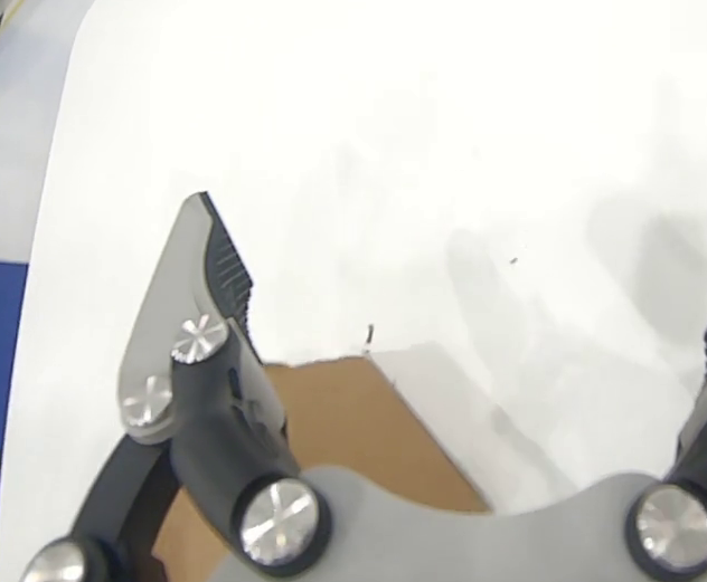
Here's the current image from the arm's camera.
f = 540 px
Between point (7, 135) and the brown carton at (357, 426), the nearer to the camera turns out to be the brown carton at (357, 426).
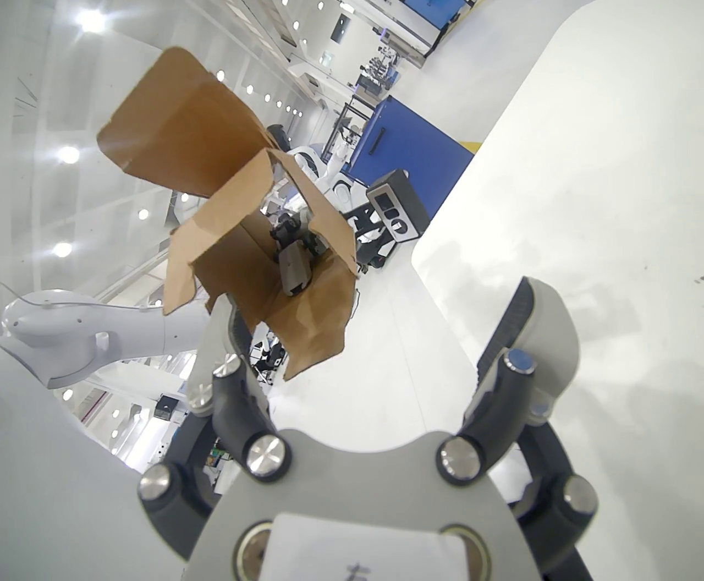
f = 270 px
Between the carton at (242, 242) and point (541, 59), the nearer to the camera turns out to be the carton at (242, 242).
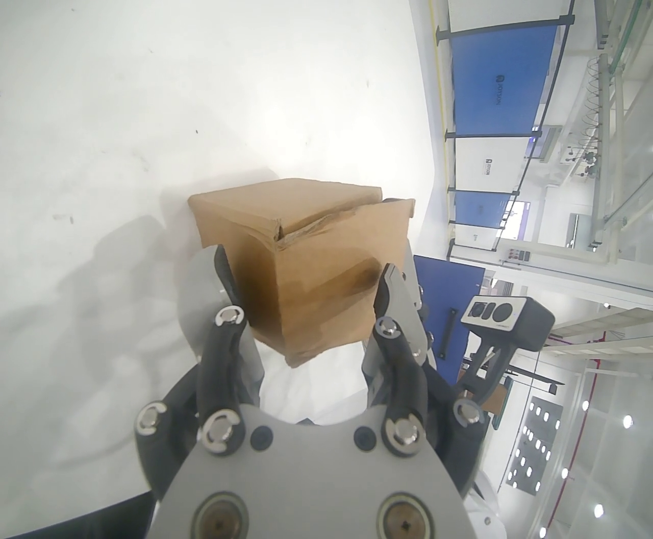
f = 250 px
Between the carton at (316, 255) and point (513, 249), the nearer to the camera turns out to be the carton at (316, 255).
